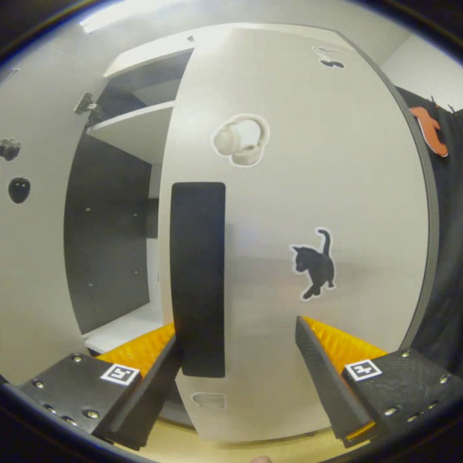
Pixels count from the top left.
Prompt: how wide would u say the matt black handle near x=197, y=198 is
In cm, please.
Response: 3 centimeters

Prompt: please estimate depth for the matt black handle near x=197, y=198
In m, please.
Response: 0.12 meters

